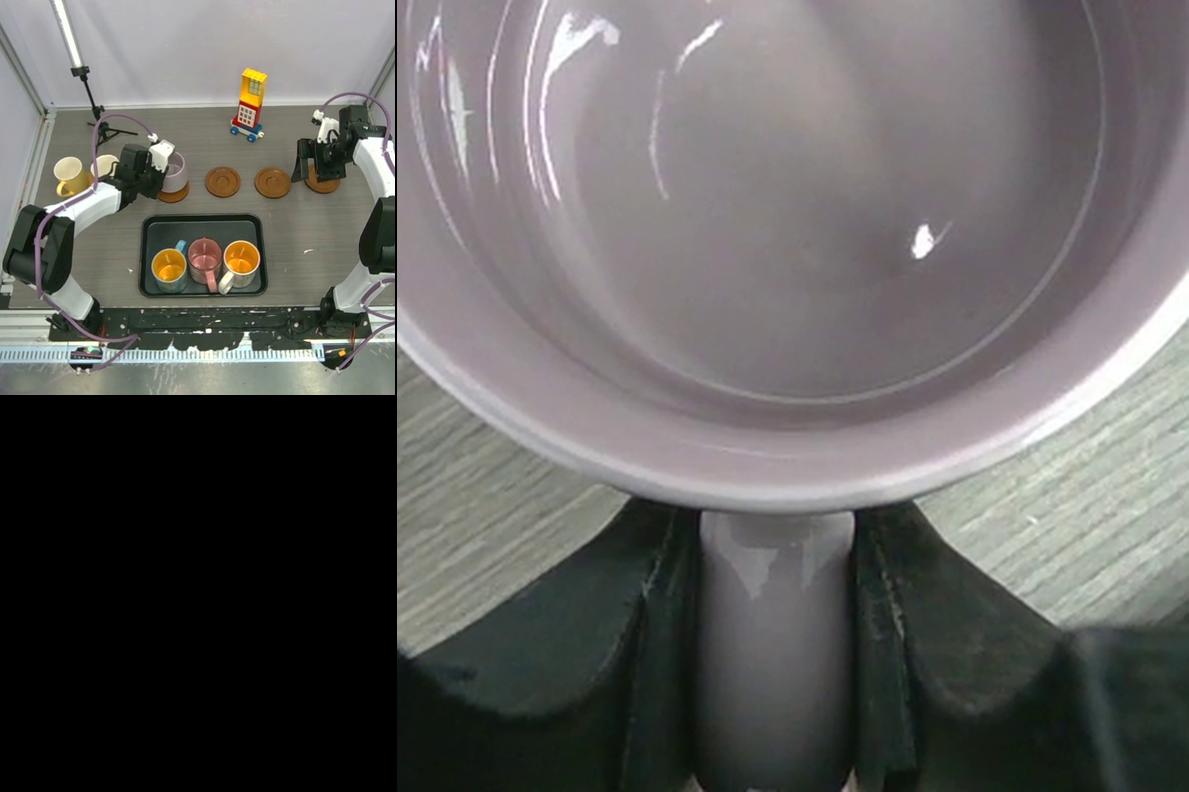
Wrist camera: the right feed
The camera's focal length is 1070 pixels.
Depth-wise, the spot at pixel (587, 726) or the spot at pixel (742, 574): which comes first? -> The spot at pixel (587, 726)
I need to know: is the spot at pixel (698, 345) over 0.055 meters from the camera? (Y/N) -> Y
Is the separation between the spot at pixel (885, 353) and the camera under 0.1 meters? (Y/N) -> N
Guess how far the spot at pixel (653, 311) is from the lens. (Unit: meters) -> 0.128 meters
